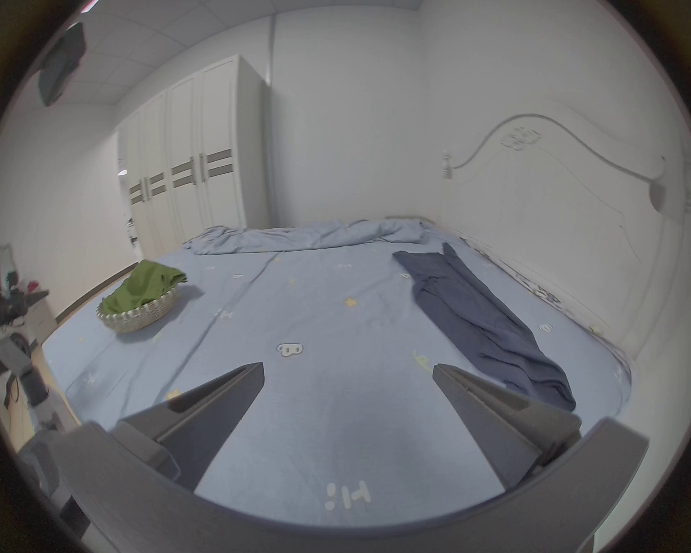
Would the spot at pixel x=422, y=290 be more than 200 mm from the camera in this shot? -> yes
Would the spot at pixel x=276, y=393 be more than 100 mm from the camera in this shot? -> yes
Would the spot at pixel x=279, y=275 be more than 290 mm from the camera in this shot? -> yes
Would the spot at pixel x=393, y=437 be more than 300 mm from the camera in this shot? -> no
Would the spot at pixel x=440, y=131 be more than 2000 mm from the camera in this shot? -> no
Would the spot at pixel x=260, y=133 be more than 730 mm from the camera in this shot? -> yes
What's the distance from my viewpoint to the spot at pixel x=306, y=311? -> roughly 440 mm
